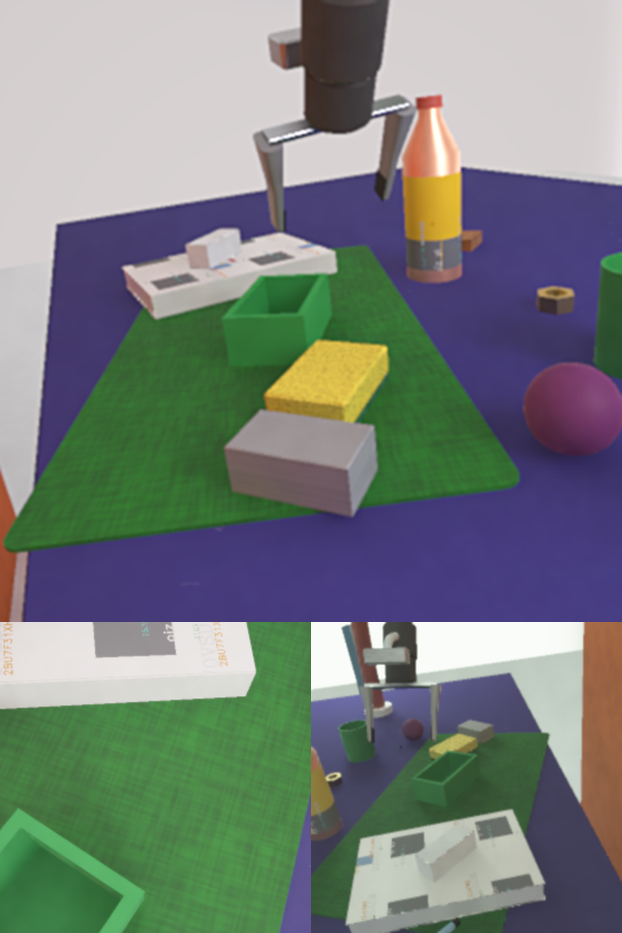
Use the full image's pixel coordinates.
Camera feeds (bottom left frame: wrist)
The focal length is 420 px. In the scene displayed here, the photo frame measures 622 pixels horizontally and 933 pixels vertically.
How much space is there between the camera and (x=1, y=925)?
230 millimetres

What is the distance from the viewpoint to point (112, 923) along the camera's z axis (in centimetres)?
19.1

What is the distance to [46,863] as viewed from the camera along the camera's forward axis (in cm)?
24.3

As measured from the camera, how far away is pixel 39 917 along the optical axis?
232mm

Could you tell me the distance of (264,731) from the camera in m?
0.28

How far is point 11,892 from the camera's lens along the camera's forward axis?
0.776 ft

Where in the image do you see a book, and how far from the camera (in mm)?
[46,636], 270 mm

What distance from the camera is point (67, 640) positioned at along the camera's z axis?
10.61 inches

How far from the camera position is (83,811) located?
0.849 feet
